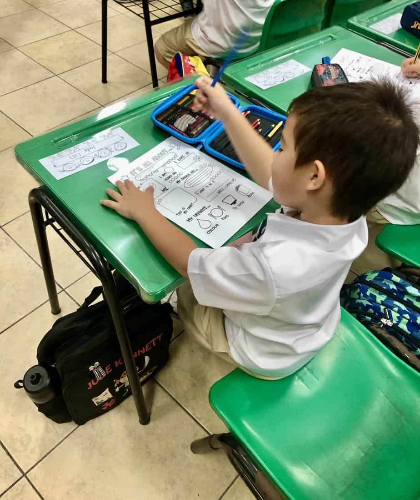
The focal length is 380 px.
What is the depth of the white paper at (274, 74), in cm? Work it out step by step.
Edges: (245, 79), (311, 69)
Physical size across the line of sight ~ 21.7 cm
Size in the image = sqrt((311 - 245)**2 + (79 - 69)**2) = 67 px
Distance = focal length * physical size / size in the image = 380 * 21.7 / 67 = 123.1 cm
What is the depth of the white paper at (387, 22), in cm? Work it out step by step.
Edges: (370, 28), (401, 14)
Physical size across the line of sight ~ 14.4 cm
Size in the image = sqrt((401 - 370)**2 + (28 - 14)**2) = 34 px
Distance = focal length * physical size / size in the image = 380 * 14.4 / 34 = 160.9 cm
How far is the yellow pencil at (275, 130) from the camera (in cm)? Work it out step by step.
Edges: (281, 120), (274, 141)
Physical size across the line of sight ~ 5.6 cm
Size in the image = sqrt((281 - 274)**2 + (141 - 120)**2) = 22 px
Distance = focal length * physical size / size in the image = 380 * 5.6 / 22 = 96.7 cm
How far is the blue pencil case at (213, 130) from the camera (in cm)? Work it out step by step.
Edges: (164, 99), (278, 150)
Physical size across the line of sight ~ 31.4 cm
Size in the image = sqrt((278 - 164)**2 + (150 - 99)**2) = 125 px
Distance = focal length * physical size / size in the image = 380 * 31.4 / 125 = 95.5 cm
